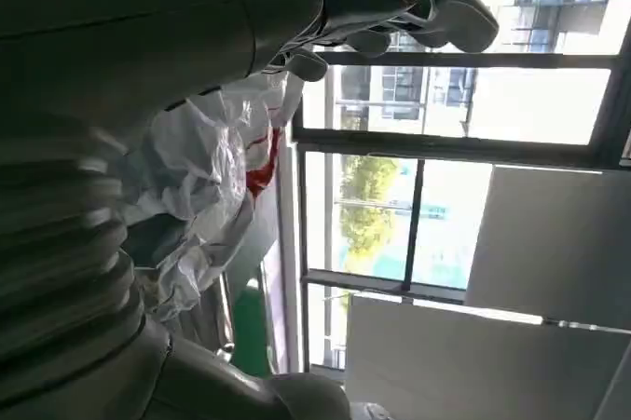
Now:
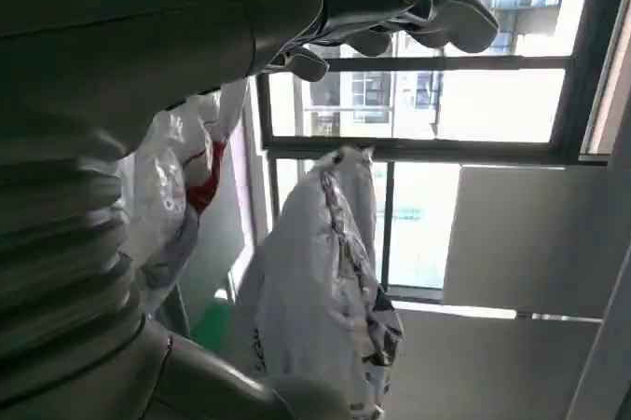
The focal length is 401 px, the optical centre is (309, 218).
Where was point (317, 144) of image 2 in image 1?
[345, 138]
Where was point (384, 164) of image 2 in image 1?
[413, 161]
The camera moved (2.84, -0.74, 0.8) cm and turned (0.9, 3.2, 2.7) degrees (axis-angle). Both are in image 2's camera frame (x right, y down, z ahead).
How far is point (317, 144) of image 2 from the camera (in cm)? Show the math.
In image 1: (345, 138)
Lens distortion: small
With the camera's turn undone = (345, 138) rotated by (-0.9, -3.2, -2.7) degrees = (319, 144)
Parallax in x = 319 − 317 = 2 px, too small to triangulate
Estimated depth ≈ 333.3 cm
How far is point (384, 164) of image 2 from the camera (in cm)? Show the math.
In image 1: (413, 161)
Lens distortion: small
With the camera's turn undone = (413, 161) rotated by (-0.9, -3.2, -2.7) degrees = (387, 164)
Parallax in x = 387 − 384 = 3 px, too small to triangulate
Estimated depth ≈ 315.6 cm
